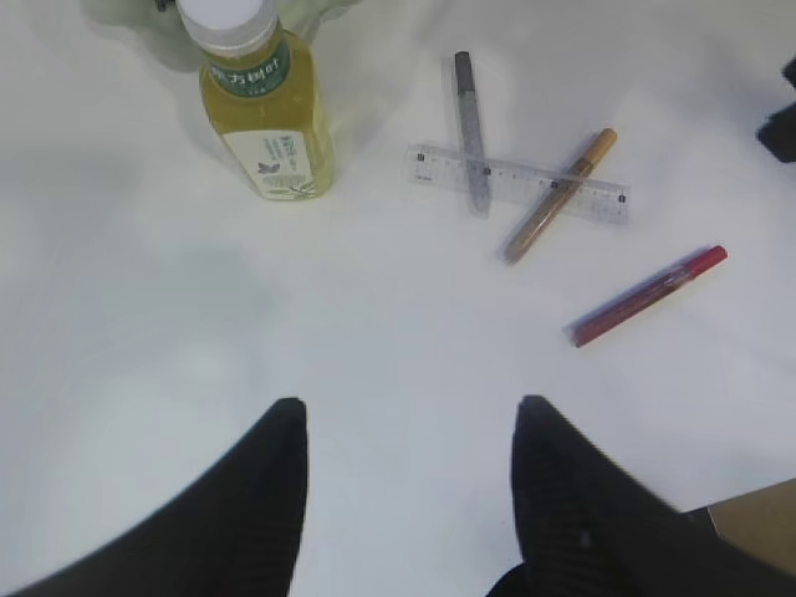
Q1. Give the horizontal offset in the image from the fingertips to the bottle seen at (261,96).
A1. Centering the tool tip on the bottle seen at (261,96) calls for a sideways translation of 7.3 centimetres to the left.

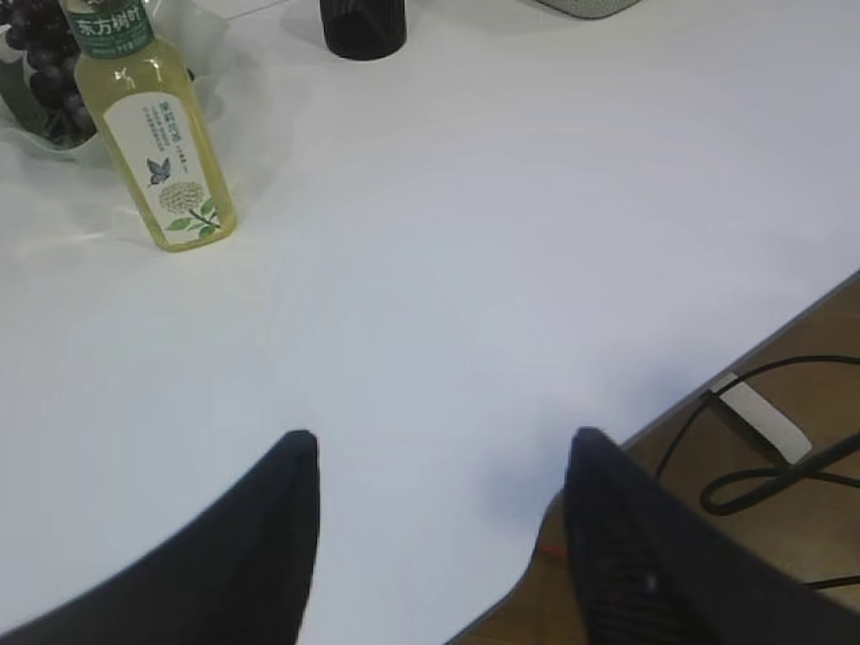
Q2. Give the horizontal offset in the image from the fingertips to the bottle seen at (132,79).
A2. Centering the tool tip on the bottle seen at (132,79) calls for a sideways translation of 17.4 centimetres to the left.

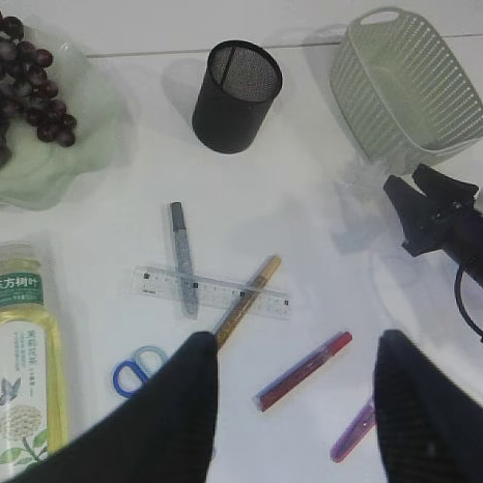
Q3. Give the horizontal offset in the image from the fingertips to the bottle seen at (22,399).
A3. Centering the tool tip on the bottle seen at (22,399) calls for a sideways translation of 20.8 centimetres to the left.

